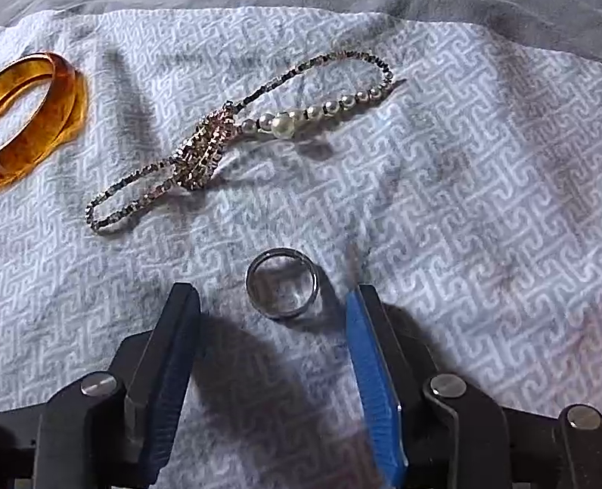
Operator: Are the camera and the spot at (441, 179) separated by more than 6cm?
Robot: yes
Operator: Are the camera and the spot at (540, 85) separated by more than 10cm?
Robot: yes
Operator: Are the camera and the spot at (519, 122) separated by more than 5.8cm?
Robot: yes
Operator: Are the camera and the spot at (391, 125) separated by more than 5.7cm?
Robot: yes
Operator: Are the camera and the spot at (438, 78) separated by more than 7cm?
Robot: yes
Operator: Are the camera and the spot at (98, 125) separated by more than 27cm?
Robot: no
